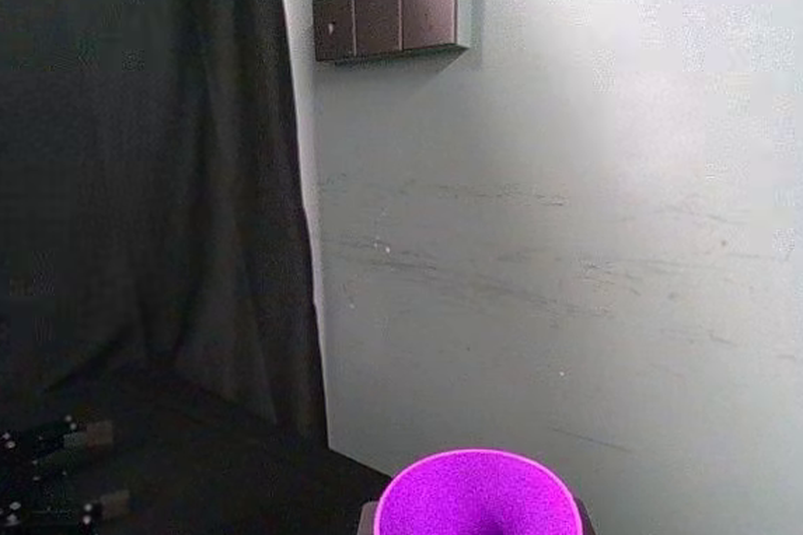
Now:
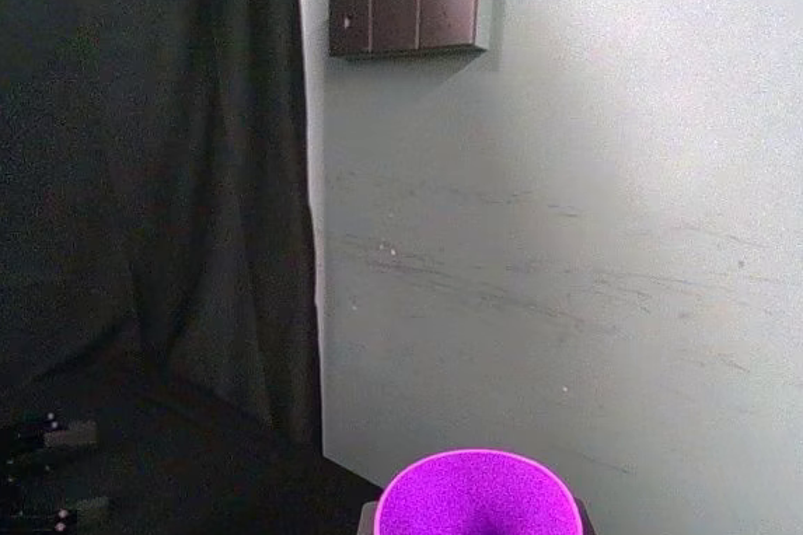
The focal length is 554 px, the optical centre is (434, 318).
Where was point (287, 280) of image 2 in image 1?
[286, 281]
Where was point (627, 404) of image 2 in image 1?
[621, 384]
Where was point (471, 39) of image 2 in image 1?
[453, 39]
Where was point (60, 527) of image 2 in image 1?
[87, 520]
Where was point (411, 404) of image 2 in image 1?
[413, 396]
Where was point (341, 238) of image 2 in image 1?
[336, 238]
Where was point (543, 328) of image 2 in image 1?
[537, 315]
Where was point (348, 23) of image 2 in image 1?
[332, 28]
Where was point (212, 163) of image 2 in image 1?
[207, 169]
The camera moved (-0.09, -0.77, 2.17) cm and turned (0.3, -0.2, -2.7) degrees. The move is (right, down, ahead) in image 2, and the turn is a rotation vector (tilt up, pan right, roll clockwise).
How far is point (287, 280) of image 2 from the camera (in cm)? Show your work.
In image 1: (286, 281)
Lens distortion: small
Corrected for the turn = (286, 281) rotated by (-0.3, 0.2, 2.7) degrees = (290, 277)
Shift in x = 290 - 287 = 3 px, too small to triangulate
Estimated depth ~ 94.4 cm
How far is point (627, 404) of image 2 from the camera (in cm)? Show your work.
In image 1: (621, 384)
Lens distortion: small
Corrected for the turn = (621, 384) rotated by (-0.3, 0.2, 2.7) degrees = (620, 396)
Shift in y = 396 - 404 = -8 px, too small to triangulate
Estimated depth ~ 70.4 cm
